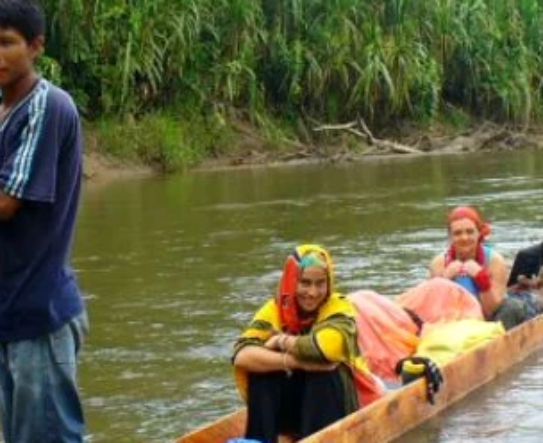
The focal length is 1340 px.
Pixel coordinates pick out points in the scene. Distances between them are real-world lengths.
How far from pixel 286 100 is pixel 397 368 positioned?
17.0m

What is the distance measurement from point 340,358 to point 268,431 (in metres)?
0.43

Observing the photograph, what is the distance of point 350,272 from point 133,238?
318cm

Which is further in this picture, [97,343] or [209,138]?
[209,138]

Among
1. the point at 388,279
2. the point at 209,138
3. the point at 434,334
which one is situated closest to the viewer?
the point at 434,334

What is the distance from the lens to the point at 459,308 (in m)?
7.43

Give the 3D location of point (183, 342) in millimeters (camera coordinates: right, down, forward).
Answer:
(-536, 731, 8093)

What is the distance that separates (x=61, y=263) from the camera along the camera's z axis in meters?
3.58

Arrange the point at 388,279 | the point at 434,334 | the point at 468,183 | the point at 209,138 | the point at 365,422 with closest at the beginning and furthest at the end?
the point at 365,422, the point at 434,334, the point at 388,279, the point at 468,183, the point at 209,138

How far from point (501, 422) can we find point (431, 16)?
1816 cm

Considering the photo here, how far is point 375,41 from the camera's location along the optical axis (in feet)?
74.7

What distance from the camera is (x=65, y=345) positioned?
142 inches

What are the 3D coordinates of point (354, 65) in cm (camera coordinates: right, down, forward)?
(139, -262, 2268)

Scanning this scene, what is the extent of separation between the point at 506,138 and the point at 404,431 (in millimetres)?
19216

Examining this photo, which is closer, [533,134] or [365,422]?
[365,422]

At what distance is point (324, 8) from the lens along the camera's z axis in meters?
22.7

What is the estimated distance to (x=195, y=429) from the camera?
586 cm

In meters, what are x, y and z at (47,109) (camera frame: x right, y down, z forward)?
(-0.58, -0.29, 3.49)

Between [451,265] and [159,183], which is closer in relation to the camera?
[451,265]

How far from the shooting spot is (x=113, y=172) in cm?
2002

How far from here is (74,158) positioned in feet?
11.8

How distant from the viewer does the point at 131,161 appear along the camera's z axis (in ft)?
67.1

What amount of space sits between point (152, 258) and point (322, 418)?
638 cm
